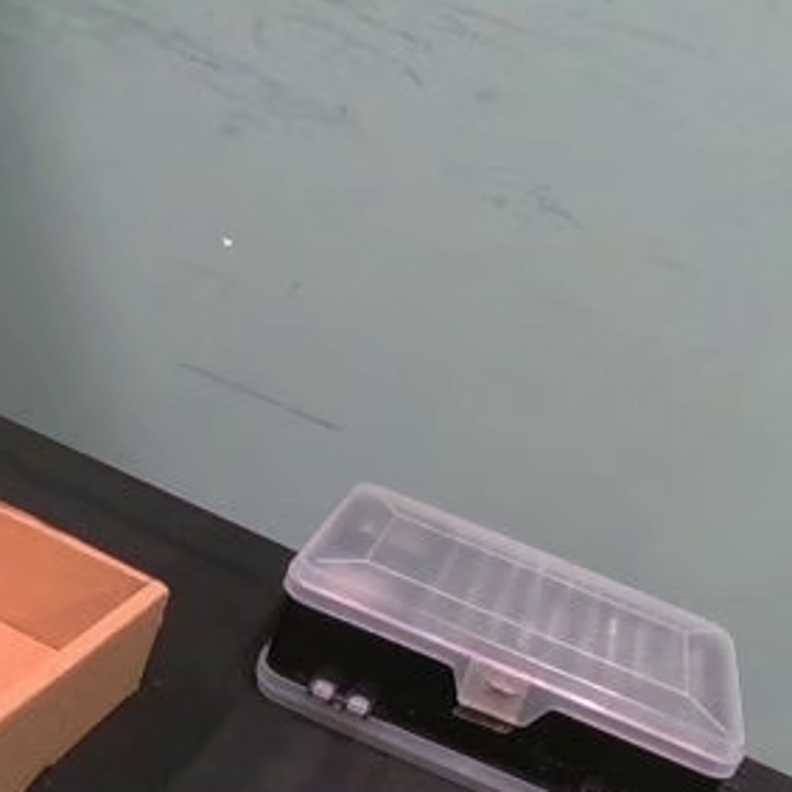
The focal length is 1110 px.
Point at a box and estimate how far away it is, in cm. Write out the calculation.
Position in the image: (555, 689)
Edge pixels: (285, 579), (738, 766)
Apparent size = √((738 - 285)² + (766 - 579)²) = 490 px
Real size ≈ 15.5 cm
Distance from the camera = focal length · real size / apparent size = 1110 · 15.5 / 490 = 35.1 cm
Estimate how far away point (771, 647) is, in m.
0.68
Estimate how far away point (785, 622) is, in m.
0.67
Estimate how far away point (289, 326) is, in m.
0.72
